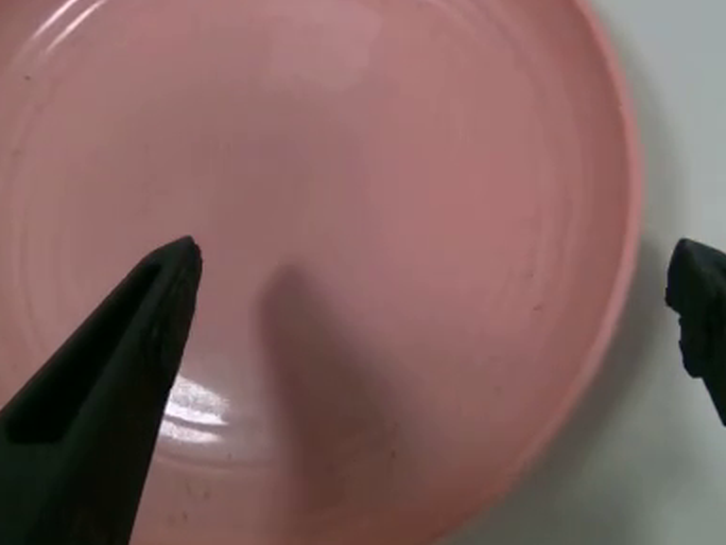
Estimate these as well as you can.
[request] Estimate depth: the spot at pixel x=677, y=80. Round it.
[reply] I'd say 5 inches.
[request] How far into the scene is the spot at pixel x=259, y=540, counting from the camera? Round it.
[reply] The depth is 5 inches.
[request] Okay, the spot at pixel x=46, y=309 versus the spot at pixel x=617, y=449: which one's closer to the camera?
[reply] It looks like the spot at pixel x=617, y=449 is nearer.
